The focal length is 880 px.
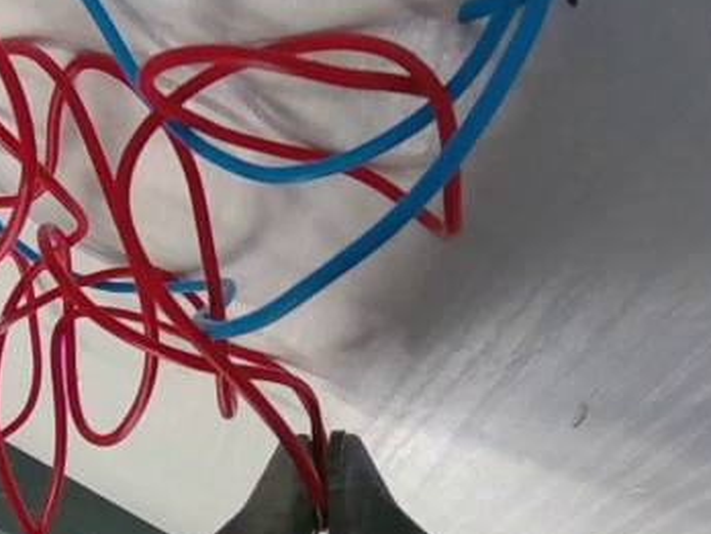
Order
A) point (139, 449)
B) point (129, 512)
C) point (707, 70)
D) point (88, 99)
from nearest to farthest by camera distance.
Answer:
point (707, 70)
point (88, 99)
point (139, 449)
point (129, 512)

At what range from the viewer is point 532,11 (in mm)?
87

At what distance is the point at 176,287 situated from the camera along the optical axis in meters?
0.152

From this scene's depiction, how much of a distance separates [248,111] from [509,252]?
0.038 meters

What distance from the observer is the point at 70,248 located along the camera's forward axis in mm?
158

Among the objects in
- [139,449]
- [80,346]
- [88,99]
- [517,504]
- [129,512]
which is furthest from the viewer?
[129,512]

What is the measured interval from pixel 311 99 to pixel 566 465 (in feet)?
0.245

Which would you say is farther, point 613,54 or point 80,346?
point 80,346

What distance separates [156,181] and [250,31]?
0.122 ft

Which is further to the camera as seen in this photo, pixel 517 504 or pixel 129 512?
pixel 129 512

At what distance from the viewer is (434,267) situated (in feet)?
0.399

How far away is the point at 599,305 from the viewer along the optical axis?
113 mm

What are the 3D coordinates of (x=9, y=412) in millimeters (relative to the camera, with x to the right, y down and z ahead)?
(-100, 42, 248)

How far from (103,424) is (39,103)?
0.360 feet

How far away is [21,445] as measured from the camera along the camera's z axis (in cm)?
26.9

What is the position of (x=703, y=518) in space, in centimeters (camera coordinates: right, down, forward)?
(5.5, 4.0, 13.7)

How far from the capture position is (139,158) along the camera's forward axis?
4.96 inches

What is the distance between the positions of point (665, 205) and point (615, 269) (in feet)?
0.041

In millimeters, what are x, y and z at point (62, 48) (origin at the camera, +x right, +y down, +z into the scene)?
(-40, -30, 122)

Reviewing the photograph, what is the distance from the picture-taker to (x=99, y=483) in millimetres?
266

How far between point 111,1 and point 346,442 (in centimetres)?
6.9

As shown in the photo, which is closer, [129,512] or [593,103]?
[593,103]

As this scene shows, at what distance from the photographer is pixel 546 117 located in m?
0.096
